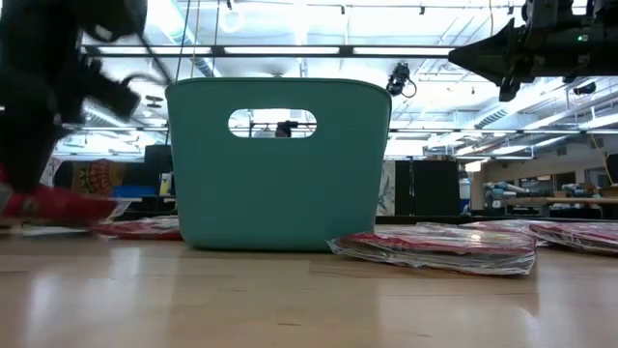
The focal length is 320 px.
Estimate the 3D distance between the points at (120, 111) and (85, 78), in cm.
3.9
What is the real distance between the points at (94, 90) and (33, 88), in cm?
7.6
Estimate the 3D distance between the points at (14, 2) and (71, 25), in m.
0.040
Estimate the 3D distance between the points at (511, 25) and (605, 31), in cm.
9.3
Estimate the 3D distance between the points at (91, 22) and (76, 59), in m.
0.045
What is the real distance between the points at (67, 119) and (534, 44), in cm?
53.2
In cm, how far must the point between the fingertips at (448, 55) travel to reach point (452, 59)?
1.0
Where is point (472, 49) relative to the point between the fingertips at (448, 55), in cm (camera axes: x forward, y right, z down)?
-2.4, 2.1, 0.2
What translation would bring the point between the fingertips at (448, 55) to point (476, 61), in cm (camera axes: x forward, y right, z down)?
-3.0, 2.2, 1.9
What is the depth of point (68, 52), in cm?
28.6
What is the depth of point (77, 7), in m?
0.248
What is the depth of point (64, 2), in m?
0.250
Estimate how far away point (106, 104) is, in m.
0.303
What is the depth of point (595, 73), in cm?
36.6
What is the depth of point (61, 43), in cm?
28.3
